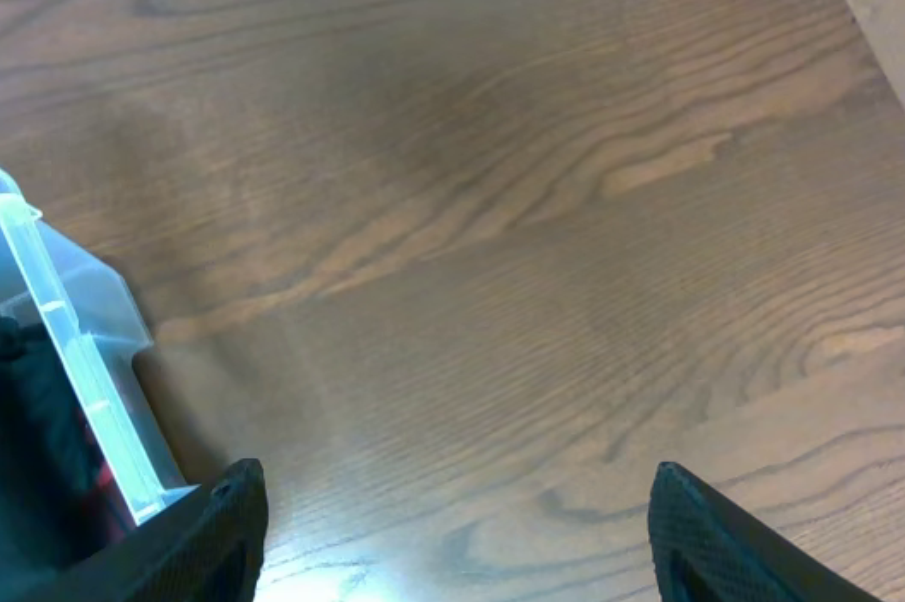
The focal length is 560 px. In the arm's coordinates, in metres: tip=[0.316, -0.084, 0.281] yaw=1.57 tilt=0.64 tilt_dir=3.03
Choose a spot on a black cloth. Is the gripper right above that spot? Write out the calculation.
Black cloth: pixel (0, 524)
Going straight down, the gripper lands at: (423, 442)
Offset right in the image ≈ -0.200 m
Offset up in the image ≈ -0.034 m
Image right, in the arm's axes = (cos(yaw), sin(yaw)) = (cos(1.57), sin(1.57)) = (0.001, 1.000)
Image up, in the arm's axes = (-sin(yaw), cos(yaw)) = (-1.000, 0.001)
Move = offset right × image right + offset up × image up = -0.200 × (0.001, 1.000) + (-0.034) × (-1.000, 0.001) = (0.034, -0.200) m
Target = tip + move = (0.316, -0.084) + (0.034, -0.200) = (0.350, -0.284) m
Distance to move = √(0.034² + (-0.200)²) = 0.203 m
Lined up (within 0.02 m)? 0.203 ≥ 0.02, so no
